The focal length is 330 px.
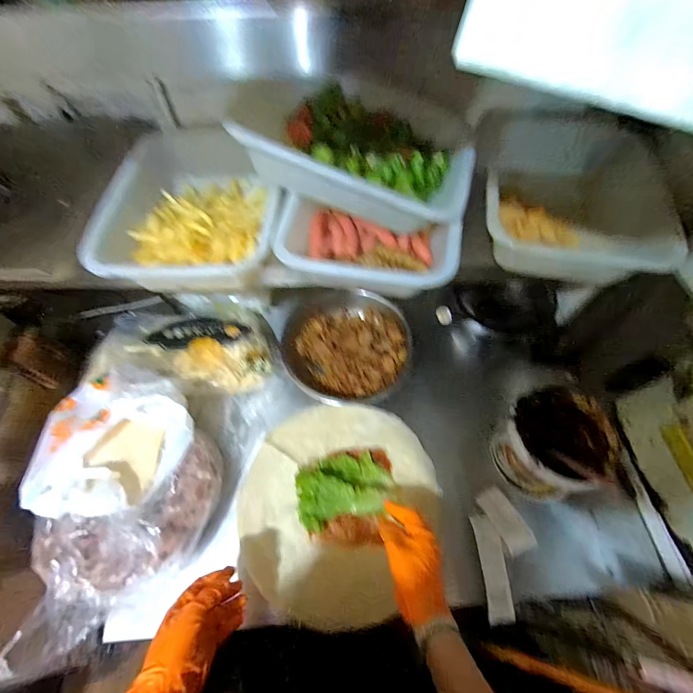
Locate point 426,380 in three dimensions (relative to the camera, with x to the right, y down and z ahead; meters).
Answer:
(0.211, 0.089, 0.870)

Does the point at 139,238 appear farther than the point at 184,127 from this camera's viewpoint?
No

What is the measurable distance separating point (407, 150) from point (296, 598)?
0.754 meters

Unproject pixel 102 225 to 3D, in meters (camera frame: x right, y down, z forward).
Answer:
(-0.342, -0.169, 0.461)

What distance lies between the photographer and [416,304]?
853 millimetres

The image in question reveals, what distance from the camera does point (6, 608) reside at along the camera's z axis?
0.572 metres

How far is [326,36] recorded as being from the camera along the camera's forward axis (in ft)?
1.679

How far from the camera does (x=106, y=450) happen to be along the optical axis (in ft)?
1.920

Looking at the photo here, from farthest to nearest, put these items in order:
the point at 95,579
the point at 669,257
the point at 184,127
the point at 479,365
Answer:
the point at 479,365 → the point at 184,127 → the point at 95,579 → the point at 669,257

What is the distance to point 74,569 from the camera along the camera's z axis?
19.76 inches

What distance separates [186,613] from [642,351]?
2.656 ft

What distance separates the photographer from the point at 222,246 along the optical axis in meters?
0.502

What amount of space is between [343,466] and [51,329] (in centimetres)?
73.5

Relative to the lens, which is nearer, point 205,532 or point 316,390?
point 205,532

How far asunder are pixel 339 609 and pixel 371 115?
31.87 inches

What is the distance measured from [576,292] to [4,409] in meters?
1.143

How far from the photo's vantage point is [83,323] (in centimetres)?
80.8

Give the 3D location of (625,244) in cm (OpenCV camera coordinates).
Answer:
(41.9, -15.3, 49.3)

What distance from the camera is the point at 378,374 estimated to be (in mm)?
740

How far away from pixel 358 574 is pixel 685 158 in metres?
0.818

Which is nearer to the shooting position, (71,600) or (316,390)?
(71,600)

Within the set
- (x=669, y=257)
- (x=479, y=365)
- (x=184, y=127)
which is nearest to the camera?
(x=669, y=257)

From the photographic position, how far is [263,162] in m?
0.474
